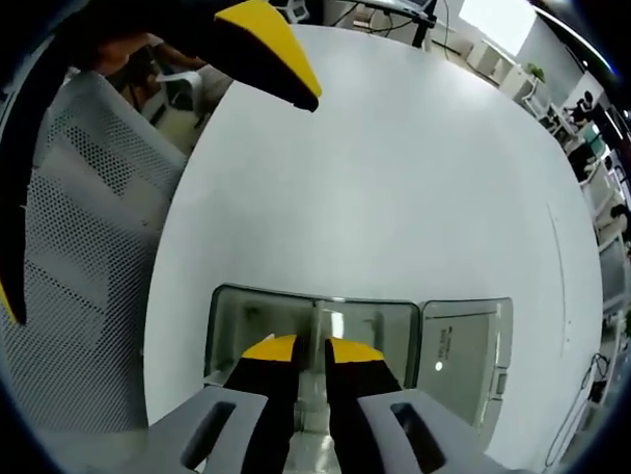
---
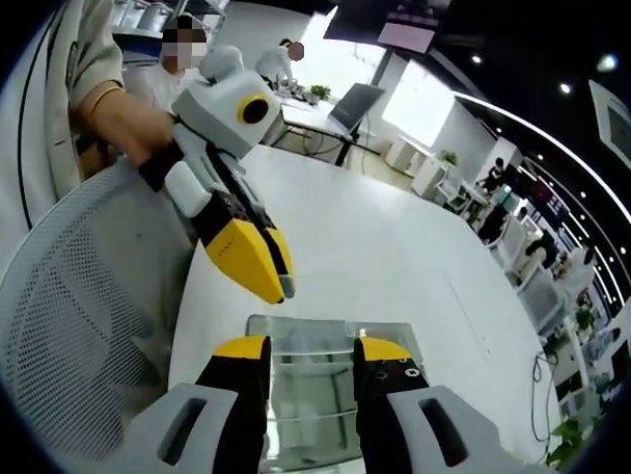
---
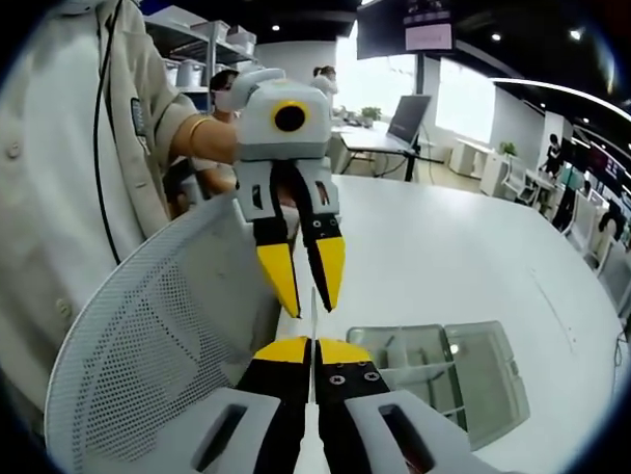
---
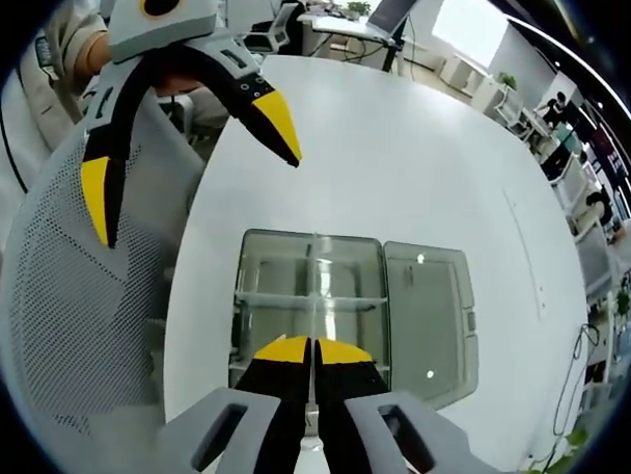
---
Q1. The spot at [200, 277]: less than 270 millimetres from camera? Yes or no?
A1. Yes.

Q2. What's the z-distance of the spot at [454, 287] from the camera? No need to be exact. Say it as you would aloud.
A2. One hundred ninety-four millimetres.

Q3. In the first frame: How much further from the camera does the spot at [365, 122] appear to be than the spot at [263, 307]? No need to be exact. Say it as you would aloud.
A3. Seventy-six millimetres.

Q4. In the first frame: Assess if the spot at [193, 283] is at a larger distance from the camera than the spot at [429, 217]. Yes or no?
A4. No.

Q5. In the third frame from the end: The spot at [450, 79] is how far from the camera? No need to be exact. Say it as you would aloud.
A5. Three thousand four hundred thirty-four millimetres.

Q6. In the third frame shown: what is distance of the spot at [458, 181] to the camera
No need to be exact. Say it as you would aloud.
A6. Three thousand two hundred sixty-six millimetres.

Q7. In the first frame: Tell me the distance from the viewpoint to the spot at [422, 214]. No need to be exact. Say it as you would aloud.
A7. One hundred eighty-six millimetres.

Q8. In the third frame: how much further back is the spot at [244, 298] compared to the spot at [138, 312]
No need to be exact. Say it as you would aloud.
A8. One hundred twenty millimetres.

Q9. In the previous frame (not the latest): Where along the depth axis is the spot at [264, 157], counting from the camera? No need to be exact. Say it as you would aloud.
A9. One hundred sixty-nine millimetres.

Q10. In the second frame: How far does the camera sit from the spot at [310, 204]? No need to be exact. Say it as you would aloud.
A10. Five hundred millimetres.

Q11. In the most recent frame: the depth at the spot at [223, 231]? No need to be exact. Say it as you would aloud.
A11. Two hundred seventeen millimetres.

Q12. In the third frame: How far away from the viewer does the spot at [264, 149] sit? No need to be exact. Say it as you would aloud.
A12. One hundred sixty-one millimetres.

